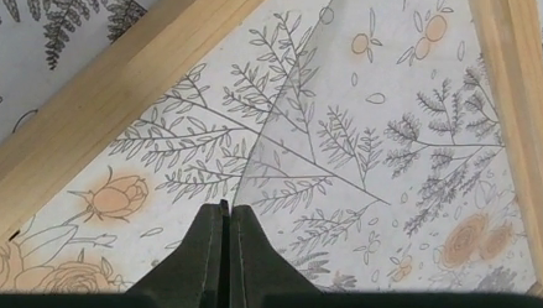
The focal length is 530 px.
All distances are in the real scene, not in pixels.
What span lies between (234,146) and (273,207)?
37mm

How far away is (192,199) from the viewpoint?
19.5 centimetres

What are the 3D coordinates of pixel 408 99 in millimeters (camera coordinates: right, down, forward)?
(60, -24, 239)

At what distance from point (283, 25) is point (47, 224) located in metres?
0.102

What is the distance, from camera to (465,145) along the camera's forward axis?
0.282 m

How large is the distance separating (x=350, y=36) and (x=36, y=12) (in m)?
0.112

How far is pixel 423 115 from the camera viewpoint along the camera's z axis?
249 millimetres

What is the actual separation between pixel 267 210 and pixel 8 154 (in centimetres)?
10.5

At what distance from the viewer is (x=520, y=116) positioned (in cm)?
28.6

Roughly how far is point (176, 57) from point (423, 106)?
13.8cm

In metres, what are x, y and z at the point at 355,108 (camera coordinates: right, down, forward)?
(0.034, -0.019, 0.220)

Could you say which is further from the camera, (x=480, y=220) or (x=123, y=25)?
(x=480, y=220)

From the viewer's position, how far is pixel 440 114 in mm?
257

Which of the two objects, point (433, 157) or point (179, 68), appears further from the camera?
point (433, 157)

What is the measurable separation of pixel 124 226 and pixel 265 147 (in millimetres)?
59

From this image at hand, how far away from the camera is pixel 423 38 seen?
22.6cm

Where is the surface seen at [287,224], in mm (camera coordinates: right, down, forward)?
(6, 30, 228)

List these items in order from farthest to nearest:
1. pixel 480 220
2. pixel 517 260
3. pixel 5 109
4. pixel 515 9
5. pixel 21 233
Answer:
pixel 517 260 → pixel 480 220 → pixel 515 9 → pixel 21 233 → pixel 5 109

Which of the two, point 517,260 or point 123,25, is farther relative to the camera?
point 517,260

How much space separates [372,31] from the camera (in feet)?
0.678

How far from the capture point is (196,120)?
0.592 ft

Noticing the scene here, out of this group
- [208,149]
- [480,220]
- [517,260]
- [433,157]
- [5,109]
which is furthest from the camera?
[517,260]

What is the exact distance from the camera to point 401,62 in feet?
0.736
